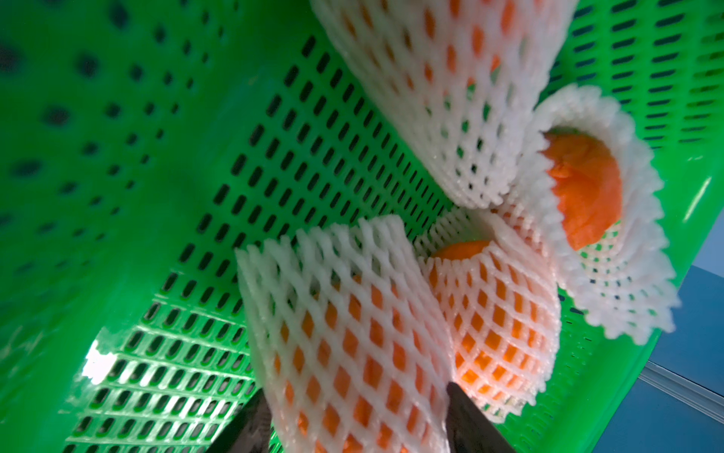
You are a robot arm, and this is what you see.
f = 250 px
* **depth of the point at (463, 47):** 64 mm
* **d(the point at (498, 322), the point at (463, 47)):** 91 mm
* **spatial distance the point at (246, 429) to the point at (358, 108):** 109 mm
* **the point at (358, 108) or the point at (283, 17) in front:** the point at (283, 17)
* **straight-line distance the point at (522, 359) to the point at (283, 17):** 144 mm
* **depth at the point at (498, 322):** 103 mm
